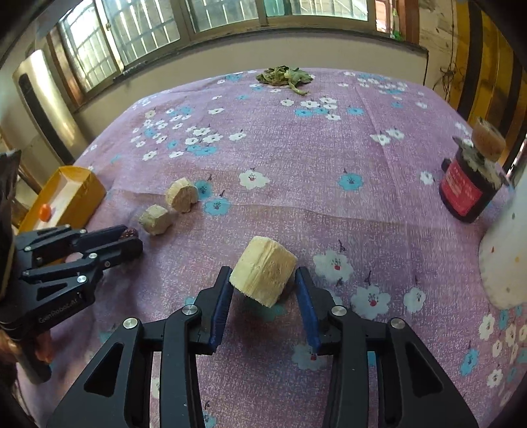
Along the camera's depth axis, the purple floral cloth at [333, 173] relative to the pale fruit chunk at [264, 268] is farther.
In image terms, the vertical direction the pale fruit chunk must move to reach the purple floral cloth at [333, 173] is up.
